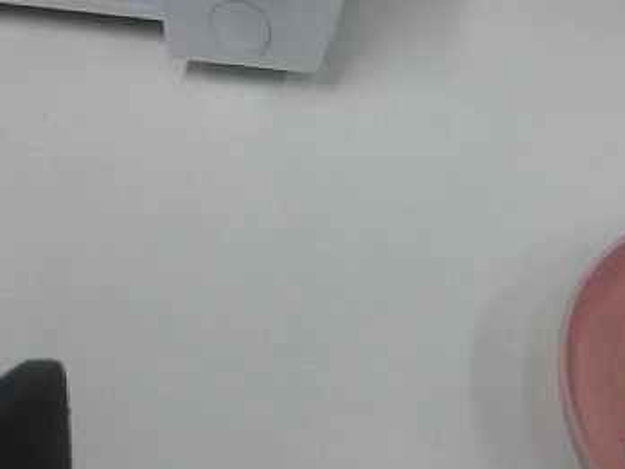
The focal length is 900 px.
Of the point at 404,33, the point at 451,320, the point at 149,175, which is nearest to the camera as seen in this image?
the point at 451,320

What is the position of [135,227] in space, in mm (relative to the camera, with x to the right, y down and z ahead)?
(-92, -4, 476)

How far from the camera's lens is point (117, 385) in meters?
0.42

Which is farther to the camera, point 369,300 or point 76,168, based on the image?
point 76,168

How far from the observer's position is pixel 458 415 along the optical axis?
39.7 cm

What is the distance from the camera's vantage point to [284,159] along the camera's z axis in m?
0.50

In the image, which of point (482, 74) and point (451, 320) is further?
point (482, 74)

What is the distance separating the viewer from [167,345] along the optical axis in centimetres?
42.8

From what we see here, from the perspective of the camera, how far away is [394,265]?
45.1 cm

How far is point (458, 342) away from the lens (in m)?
0.42

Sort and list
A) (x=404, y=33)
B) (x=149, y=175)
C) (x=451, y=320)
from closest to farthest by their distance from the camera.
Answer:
(x=451, y=320) < (x=149, y=175) < (x=404, y=33)

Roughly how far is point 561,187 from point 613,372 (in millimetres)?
119

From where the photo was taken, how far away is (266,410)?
404mm

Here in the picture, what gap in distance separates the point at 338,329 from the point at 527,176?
0.14 m

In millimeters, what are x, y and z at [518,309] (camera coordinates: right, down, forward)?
(99, 36, 430)

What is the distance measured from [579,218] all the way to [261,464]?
207 millimetres

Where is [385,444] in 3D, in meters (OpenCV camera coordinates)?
(0.031, 0.090, 0.390)

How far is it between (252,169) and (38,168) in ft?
0.39

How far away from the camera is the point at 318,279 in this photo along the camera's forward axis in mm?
448

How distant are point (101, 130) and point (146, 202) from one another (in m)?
0.07

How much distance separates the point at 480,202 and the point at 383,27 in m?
0.16

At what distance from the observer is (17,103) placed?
54.3cm

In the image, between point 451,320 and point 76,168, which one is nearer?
point 451,320
